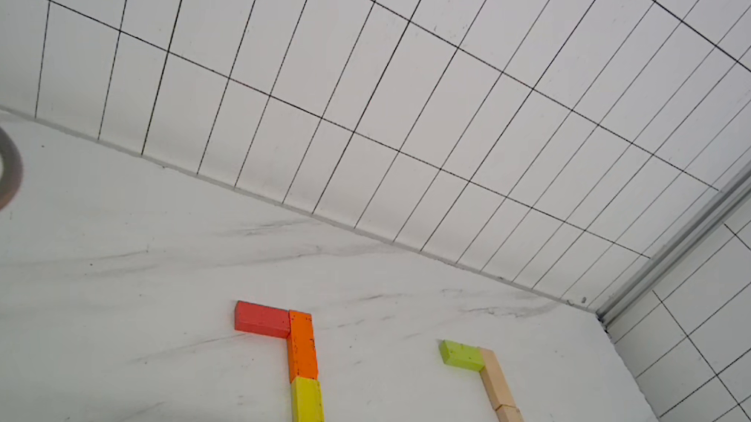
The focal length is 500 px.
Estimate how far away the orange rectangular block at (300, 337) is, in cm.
56.2
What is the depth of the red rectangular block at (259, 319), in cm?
54.4
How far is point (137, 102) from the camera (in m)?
0.654
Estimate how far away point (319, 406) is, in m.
0.505
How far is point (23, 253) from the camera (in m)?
0.483
